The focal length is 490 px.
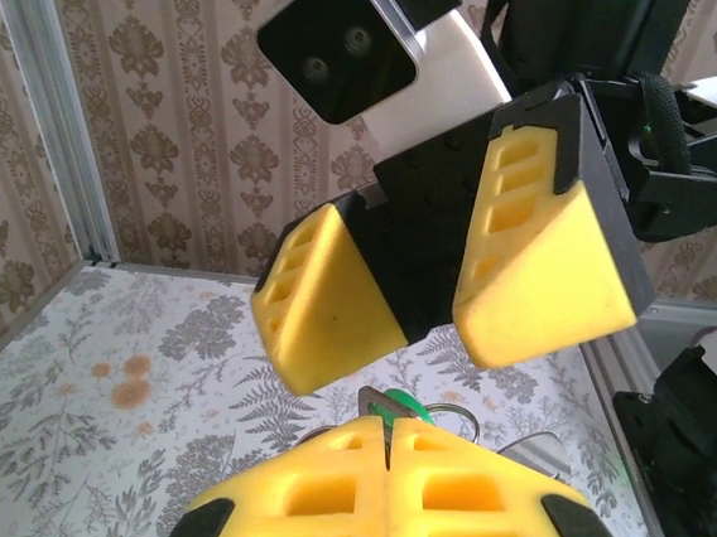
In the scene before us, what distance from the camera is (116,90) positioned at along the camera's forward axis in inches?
25.56

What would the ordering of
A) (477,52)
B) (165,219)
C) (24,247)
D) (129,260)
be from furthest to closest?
1. (129,260)
2. (165,219)
3. (24,247)
4. (477,52)

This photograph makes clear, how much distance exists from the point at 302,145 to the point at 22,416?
443 mm

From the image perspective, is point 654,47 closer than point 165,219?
Yes

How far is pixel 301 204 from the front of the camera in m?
0.72

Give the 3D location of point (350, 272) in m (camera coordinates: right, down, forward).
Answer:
(-0.003, 0.001, 0.161)

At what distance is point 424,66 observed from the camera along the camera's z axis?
0.492 ft

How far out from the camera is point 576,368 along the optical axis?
61.0cm

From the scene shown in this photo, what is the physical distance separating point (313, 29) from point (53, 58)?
0.63 metres

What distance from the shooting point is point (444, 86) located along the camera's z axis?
0.15 meters

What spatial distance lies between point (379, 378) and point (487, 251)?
0.50 metres

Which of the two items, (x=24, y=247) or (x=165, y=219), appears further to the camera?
(x=165, y=219)

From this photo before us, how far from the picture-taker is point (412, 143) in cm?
16.4

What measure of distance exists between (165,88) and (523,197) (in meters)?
0.65

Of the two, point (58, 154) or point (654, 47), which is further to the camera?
point (58, 154)

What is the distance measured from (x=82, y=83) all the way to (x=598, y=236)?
2.384 feet

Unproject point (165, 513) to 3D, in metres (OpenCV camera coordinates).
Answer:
(-0.170, 0.217, 0.440)

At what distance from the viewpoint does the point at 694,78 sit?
562mm

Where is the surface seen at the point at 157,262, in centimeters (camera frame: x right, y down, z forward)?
(-32.6, -0.9, 80.8)

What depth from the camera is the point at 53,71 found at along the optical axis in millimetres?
627

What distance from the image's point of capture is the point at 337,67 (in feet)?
0.51

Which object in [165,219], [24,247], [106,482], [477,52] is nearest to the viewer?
[477,52]

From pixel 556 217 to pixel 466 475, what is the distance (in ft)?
0.17
